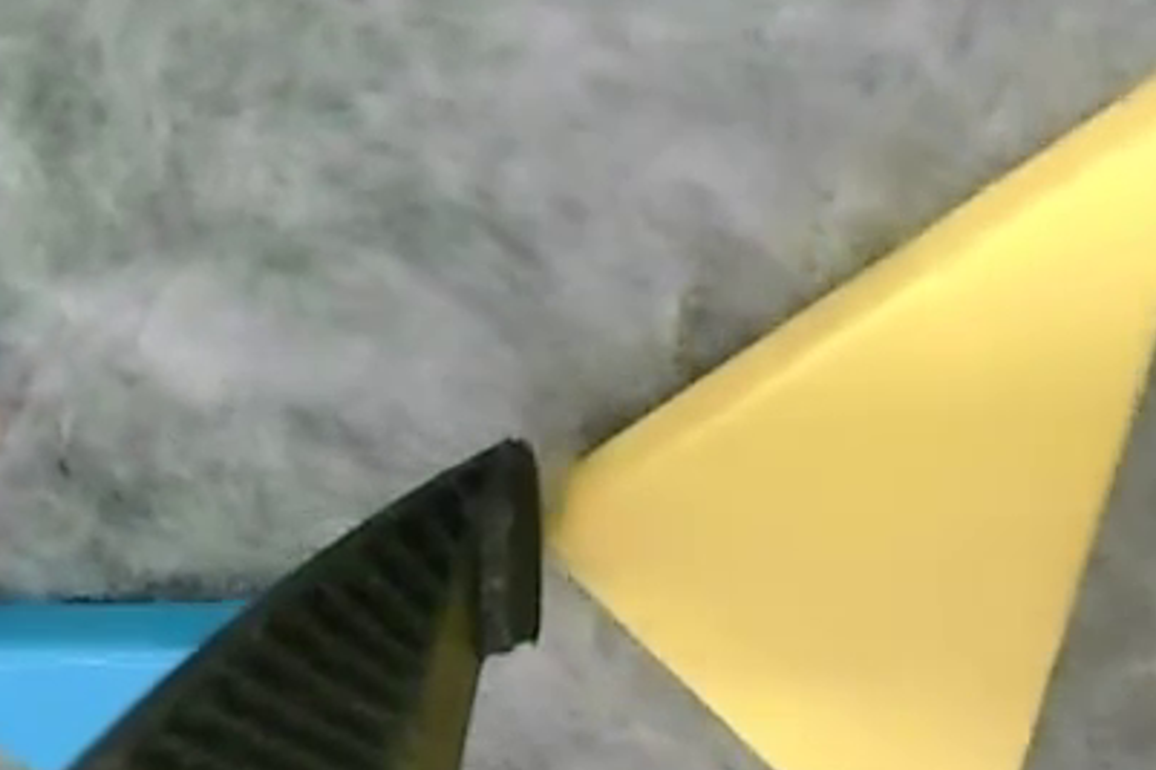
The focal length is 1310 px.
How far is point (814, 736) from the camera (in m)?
0.135
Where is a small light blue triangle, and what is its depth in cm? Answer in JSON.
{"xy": [33, 679], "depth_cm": 13.5}
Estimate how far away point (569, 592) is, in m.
0.137
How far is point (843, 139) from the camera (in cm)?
11.2
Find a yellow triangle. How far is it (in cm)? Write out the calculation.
Location: (840, 534)
Endpoints: (702, 381), (1100, 508)
Size in pixels = √((1100 - 702)² + (508 - 381)²) = 418 px
True size ≈ 3.9 cm
Distance = focal length × true size / size in pixels = 1310 × 3.9 / 418 = 12.2 cm
